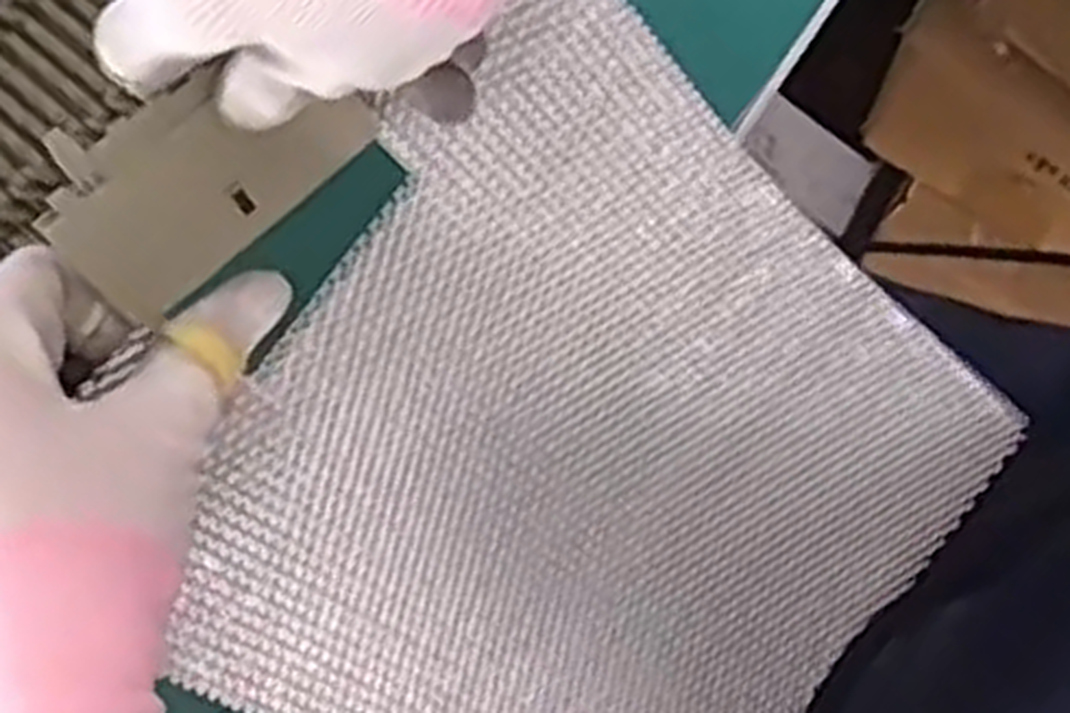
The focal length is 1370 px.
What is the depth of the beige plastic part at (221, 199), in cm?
35.9
